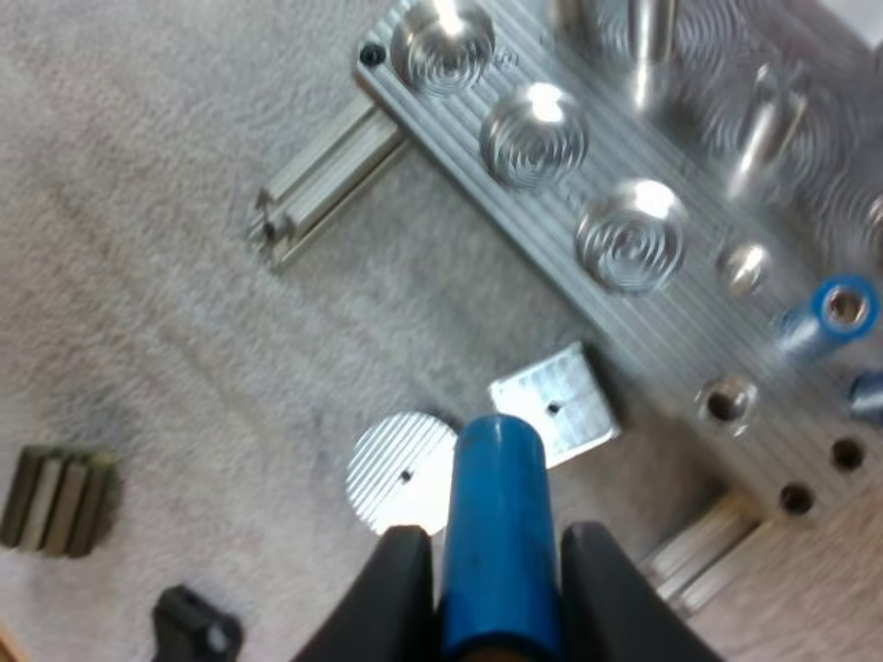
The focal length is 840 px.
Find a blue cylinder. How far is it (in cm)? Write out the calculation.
Pixel: (842, 311)
Endpoints: (816, 291), (841, 345)
Size in pixels = √((841 − 816)² + (345 − 291)²) = 60 px
Actual size ≈ 1.7 cm
Distance from the camera = focal length × actual size ÷ size in pixels = 840 × 1.7 ÷ 60 = 23.8 cm
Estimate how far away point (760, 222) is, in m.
0.29
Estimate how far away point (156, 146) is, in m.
0.41
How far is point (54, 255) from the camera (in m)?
0.41
